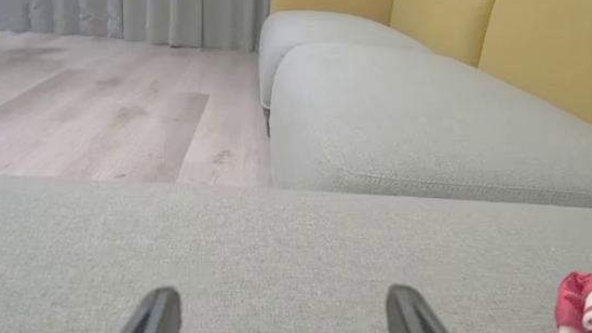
The point at x=239, y=223 appears at a camera distance of 38.3 centimetres.
The depth at the point at x=166, y=198 is 42.9 centimetres.
Along the camera's viewing axis, the point at x=286, y=77 is 137.6 centimetres out.
A string stretched from the point at x=239, y=223 to the point at x=536, y=4 would measure 130.2 centimetres.
The camera is separated from the point at x=227, y=177 by 150.0 centimetres.
Along the camera's viewing axis, the point at x=536, y=4 is 142.5 centimetres out.
